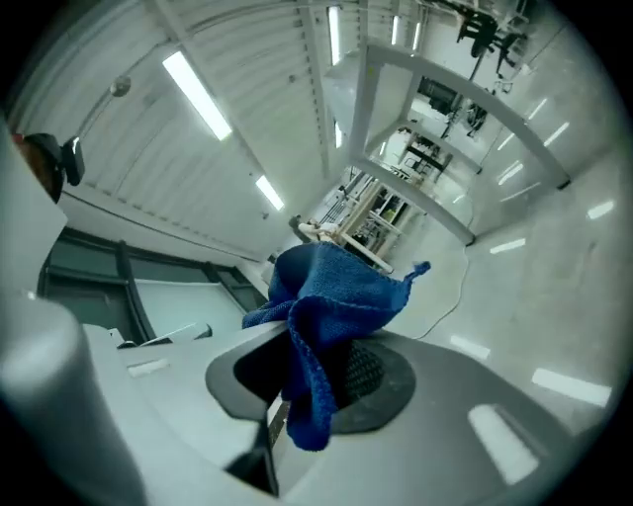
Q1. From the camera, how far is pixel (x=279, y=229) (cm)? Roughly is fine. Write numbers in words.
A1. Four hundred sixty-one centimetres

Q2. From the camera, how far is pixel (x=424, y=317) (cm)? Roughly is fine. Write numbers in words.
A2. Fifty-six centimetres

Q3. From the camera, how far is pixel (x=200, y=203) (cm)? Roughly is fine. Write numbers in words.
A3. Two hundred two centimetres

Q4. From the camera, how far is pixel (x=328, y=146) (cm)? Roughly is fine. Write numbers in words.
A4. Three hundred forty-eight centimetres

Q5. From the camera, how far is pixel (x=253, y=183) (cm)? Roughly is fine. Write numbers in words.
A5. Two hundred sixty-nine centimetres

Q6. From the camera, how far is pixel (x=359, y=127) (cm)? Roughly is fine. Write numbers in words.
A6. Fifty-one centimetres

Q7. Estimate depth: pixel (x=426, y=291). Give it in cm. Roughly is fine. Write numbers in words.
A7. Sixty-nine centimetres

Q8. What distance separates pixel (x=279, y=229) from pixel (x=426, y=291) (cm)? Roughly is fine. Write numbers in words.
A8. Four hundred thirty-five centimetres

